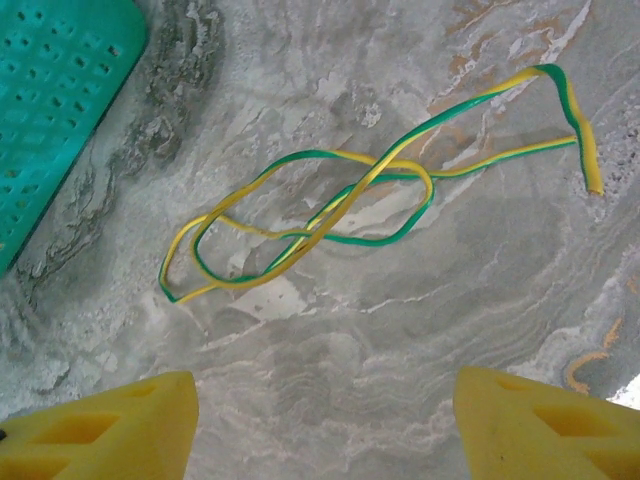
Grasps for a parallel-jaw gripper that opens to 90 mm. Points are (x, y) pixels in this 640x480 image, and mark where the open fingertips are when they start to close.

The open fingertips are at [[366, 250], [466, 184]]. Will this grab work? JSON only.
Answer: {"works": true}

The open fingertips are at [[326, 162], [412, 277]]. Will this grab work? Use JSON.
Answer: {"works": true}

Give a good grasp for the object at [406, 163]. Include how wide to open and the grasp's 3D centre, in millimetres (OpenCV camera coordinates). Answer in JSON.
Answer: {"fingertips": [[375, 129], [454, 242]], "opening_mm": 51, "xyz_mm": [33, -20, 140]}

